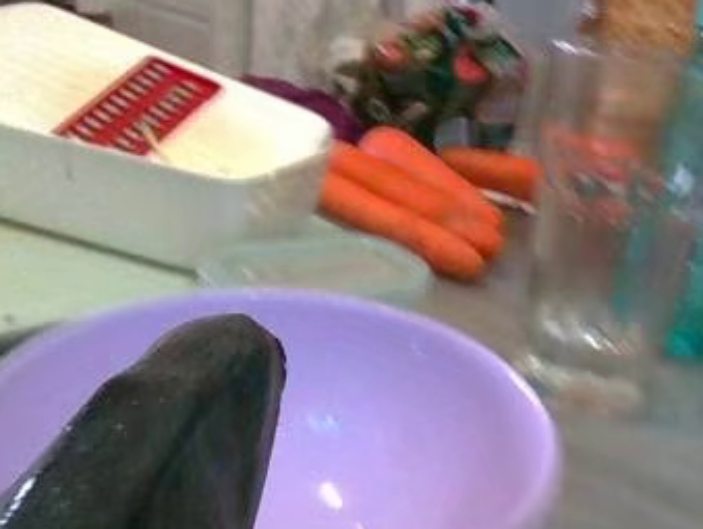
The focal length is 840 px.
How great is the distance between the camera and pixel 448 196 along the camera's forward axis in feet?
1.712

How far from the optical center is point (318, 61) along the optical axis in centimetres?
95.9

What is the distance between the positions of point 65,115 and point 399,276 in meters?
0.193

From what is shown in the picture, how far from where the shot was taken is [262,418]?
0.310ft

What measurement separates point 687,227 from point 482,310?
0.140 metres

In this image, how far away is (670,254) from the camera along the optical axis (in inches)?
12.91

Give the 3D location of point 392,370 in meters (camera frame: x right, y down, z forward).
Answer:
(0.014, 0.033, 0.266)

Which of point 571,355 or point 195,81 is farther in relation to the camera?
point 195,81

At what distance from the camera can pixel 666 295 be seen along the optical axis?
33.7 cm

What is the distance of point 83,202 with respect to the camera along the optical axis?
1.323 ft

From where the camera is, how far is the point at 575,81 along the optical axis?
0.314 metres

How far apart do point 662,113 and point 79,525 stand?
0.297 metres

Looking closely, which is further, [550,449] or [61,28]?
[61,28]

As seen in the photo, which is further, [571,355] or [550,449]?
[571,355]

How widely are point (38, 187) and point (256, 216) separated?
104mm

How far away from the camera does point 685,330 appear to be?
0.391 m

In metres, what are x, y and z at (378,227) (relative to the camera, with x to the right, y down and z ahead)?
(0.017, -0.021, 0.491)

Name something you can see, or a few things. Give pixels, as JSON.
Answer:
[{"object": "clear drinking glass", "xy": [610, 249]}]
